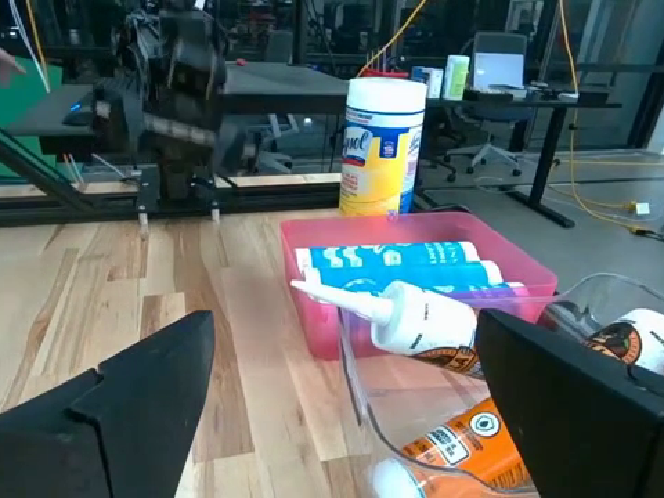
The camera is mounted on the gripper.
hey which is further back, the spot at (580, 162) or the spot at (585, 188)
The spot at (580, 162).
What's the depth of the spot at (20, 375) in this frame?
Around 36.9 centimeters.
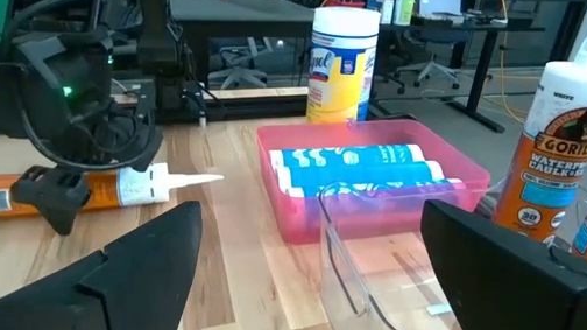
hey which is further back, the spot at (511, 184) or the spot at (169, 41)
The spot at (169, 41).
What's the depth of the spot at (496, 15) in this frame?
Around 285.2 centimeters.
